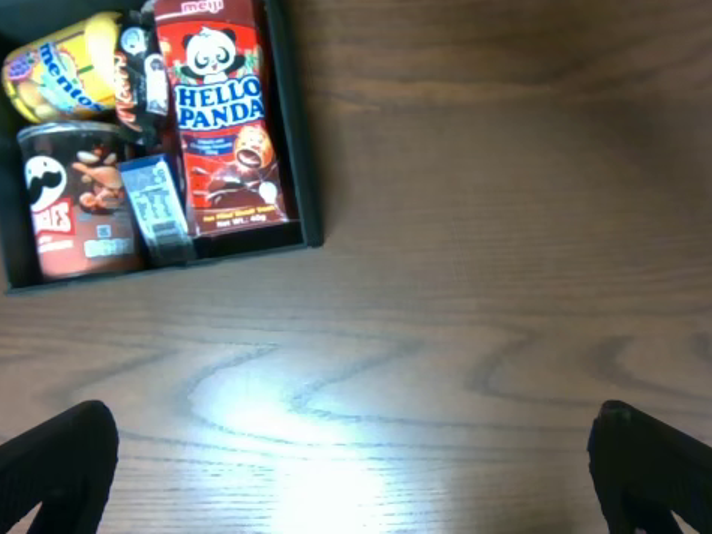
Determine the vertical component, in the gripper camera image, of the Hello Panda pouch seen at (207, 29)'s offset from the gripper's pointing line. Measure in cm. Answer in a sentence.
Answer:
Measured in the wrist cam image, the Hello Panda pouch's vertical distance from the end effector's aim line is 7.7 cm up.
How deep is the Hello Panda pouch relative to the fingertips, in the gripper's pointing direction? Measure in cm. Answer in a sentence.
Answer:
In the pointing direction, the distance still to close between the jaws and the Hello Panda pouch is 23.8 cm.
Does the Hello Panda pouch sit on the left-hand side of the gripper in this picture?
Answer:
yes
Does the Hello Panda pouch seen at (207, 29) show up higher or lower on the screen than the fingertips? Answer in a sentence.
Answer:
The Hello Panda pouch seen at (207, 29) is higher in the frame.
